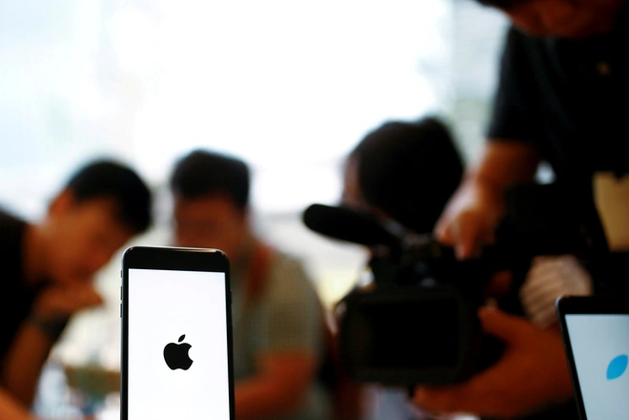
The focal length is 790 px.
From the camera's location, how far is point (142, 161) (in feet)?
8.39

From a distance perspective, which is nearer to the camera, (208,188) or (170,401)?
(170,401)

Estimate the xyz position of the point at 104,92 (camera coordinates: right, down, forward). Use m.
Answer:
(-0.69, -0.39, 2.57)

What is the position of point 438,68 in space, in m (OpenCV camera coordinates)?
(0.41, -0.47, 2.60)

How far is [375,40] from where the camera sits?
2.47 metres

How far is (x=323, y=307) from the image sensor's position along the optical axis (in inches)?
71.7

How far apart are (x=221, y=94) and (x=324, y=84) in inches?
12.9

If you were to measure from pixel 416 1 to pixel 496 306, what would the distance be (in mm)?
1889

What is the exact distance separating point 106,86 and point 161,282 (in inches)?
82.9

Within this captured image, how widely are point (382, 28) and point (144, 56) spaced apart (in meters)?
0.77

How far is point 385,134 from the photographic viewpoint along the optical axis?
1.24 meters

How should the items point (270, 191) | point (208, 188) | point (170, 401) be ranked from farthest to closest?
1. point (270, 191)
2. point (208, 188)
3. point (170, 401)

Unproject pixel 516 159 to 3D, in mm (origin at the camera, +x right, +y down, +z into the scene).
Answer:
(269, -67, 1055)

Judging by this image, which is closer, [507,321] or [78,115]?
[507,321]

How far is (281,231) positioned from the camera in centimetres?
255

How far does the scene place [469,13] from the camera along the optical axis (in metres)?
2.61

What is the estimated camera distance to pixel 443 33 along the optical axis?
263cm

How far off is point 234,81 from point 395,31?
1.76 feet

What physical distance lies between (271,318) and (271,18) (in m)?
1.23

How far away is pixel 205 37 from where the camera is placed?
2.51 m

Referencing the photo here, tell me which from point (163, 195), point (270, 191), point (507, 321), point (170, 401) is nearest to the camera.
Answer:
point (170, 401)

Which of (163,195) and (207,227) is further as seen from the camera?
(163,195)

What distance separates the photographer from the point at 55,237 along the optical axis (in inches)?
62.6
